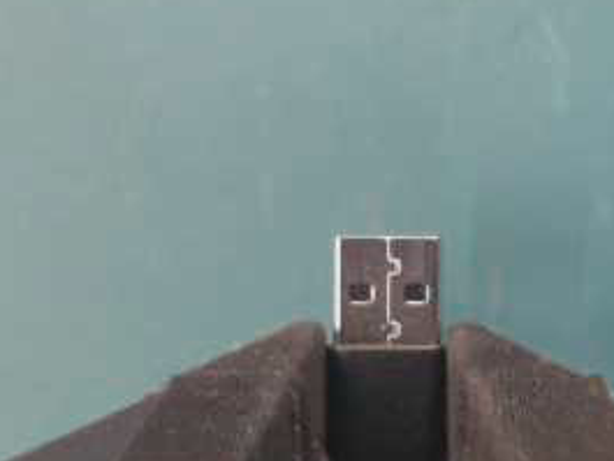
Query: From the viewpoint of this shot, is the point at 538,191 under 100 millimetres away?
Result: no
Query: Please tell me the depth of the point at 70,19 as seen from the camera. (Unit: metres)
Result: 0.191 metres
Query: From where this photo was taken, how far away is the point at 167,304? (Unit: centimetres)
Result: 18.5 centimetres
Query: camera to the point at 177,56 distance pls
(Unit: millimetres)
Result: 191 millimetres
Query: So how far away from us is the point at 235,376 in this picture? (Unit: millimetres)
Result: 130 millimetres
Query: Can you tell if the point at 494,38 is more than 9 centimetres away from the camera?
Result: yes
